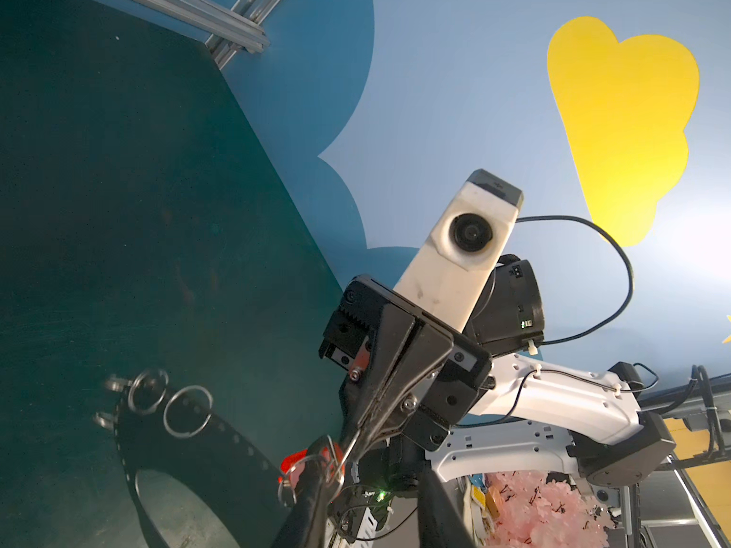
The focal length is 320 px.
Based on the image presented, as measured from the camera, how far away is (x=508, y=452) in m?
0.422

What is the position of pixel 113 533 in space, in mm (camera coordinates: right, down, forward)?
(-217, 208, 260)

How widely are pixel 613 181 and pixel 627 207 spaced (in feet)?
0.169

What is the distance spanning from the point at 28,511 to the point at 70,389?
0.285ft

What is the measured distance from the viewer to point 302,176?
0.702 metres

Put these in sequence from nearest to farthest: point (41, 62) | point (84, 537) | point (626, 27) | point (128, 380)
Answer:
1. point (84, 537)
2. point (128, 380)
3. point (41, 62)
4. point (626, 27)

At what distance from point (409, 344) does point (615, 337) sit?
66.7 cm

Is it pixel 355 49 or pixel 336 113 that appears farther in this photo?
pixel 336 113

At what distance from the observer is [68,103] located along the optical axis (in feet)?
1.268

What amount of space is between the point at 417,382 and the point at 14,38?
0.530 m

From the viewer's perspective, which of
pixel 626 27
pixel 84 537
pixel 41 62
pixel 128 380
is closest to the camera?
pixel 84 537

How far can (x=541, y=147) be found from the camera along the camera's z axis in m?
0.572

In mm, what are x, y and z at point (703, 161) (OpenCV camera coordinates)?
(531, -163, 509)

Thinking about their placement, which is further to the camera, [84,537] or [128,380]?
[128,380]

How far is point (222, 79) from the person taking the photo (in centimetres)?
64.7

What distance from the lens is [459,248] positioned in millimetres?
173

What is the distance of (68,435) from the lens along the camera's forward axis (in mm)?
266

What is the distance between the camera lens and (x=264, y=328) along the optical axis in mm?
490

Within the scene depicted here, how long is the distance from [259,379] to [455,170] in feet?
1.613

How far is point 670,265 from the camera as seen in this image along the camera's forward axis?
562 mm

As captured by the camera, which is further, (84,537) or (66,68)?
(66,68)

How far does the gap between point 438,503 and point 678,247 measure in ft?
2.354

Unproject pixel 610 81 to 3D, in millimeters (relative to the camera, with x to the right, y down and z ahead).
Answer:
(382, -277, 518)
